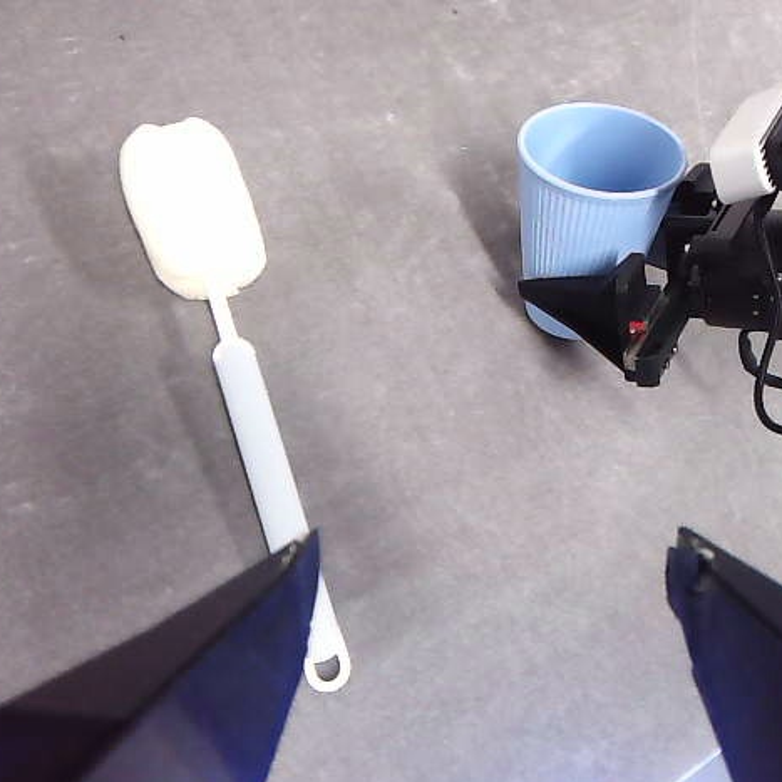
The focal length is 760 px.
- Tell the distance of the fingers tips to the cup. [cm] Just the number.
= 33.2
